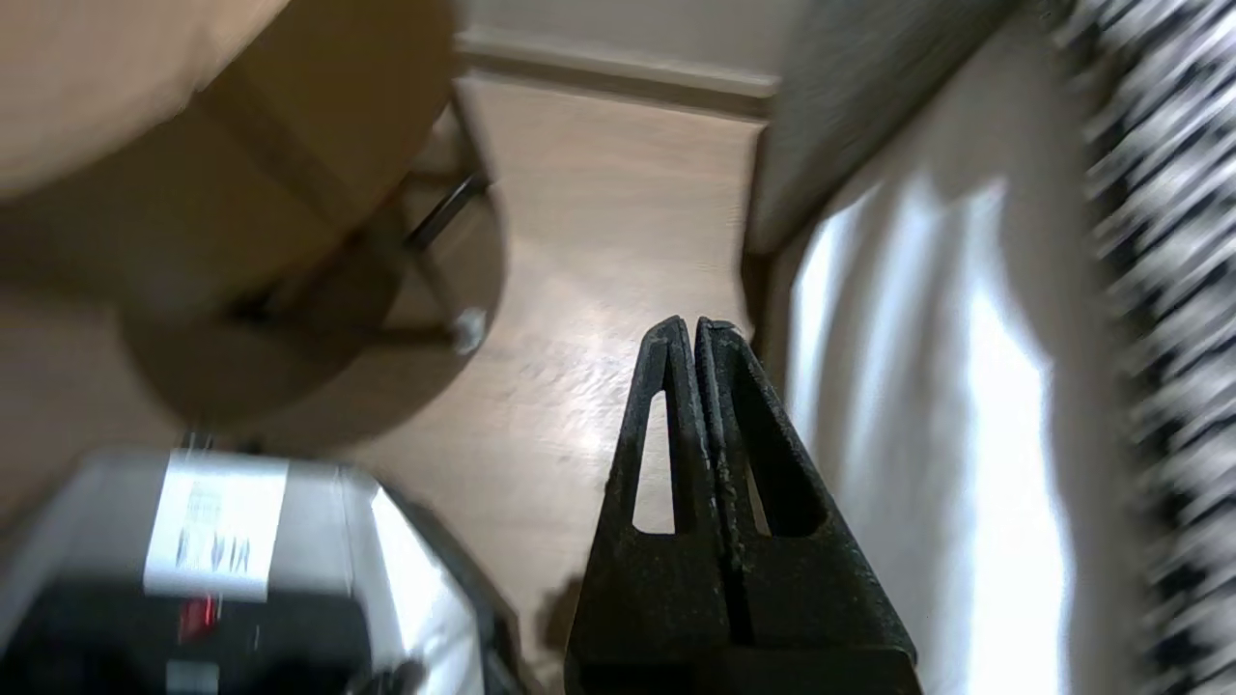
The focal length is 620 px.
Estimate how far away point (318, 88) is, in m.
0.26
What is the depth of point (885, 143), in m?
0.44
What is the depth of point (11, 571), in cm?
49.6
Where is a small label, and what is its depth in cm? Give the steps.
Pixel: (220, 500)
Endpoints: (203, 594), (227, 455)
Size in the image = sqrt((227 - 203)^2 + (594 - 455)^2) = 141 px
Real size: about 11.5 cm
Distance = focal length * real size / size in the image = 620 * 11.5 / 141 = 50.6 cm
